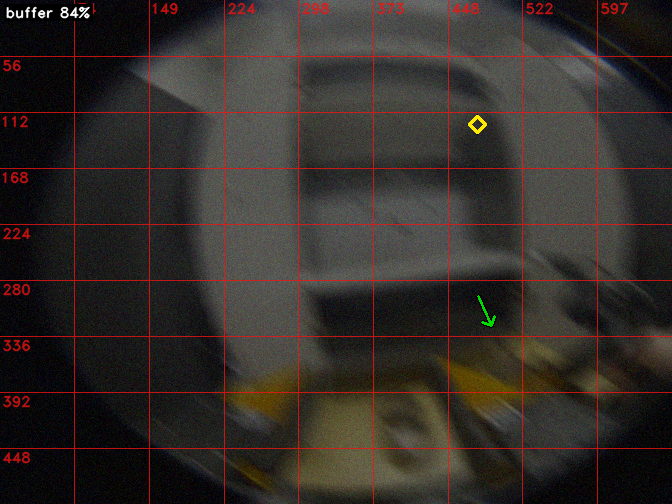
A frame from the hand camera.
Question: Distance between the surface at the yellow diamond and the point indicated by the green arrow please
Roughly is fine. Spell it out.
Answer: Sixty-five centimetres.

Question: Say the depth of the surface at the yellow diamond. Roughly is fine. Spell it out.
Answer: Forty-four centimetres.

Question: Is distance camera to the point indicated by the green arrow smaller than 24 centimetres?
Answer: No.

